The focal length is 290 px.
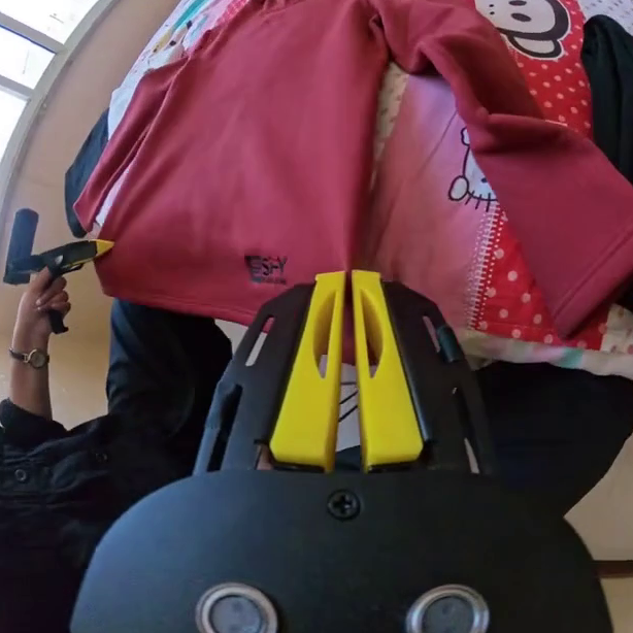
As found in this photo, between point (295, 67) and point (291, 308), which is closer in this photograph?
point (291, 308)

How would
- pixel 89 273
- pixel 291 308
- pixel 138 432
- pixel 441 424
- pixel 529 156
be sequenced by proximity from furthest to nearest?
1. pixel 89 273
2. pixel 138 432
3. pixel 529 156
4. pixel 291 308
5. pixel 441 424

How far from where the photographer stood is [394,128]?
0.210 m

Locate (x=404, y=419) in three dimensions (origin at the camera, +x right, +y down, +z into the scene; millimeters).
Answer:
(21, 26, 68)

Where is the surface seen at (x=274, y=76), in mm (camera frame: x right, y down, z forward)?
(-54, -266, 255)

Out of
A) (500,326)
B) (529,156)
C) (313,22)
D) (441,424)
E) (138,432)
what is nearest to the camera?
(441,424)

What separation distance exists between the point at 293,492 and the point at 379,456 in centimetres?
2.2

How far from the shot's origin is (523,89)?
13.6 centimetres

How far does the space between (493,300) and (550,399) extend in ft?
0.306

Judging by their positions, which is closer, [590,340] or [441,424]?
[441,424]

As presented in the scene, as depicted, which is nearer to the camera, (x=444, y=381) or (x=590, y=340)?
(x=444, y=381)

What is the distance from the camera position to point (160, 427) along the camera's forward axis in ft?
1.161

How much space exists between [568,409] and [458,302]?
0.120m

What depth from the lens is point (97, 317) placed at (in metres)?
1.256

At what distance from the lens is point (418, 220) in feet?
0.636

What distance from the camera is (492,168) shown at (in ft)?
0.500

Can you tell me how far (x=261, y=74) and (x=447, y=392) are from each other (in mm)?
375

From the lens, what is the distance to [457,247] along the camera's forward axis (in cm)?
17.9

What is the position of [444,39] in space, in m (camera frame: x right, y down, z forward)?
(0.090, -0.200, 0.135)

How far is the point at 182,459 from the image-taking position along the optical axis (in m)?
0.341

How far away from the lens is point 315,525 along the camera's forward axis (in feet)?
0.150

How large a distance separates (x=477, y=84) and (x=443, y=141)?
0.053m

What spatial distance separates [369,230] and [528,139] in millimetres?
133
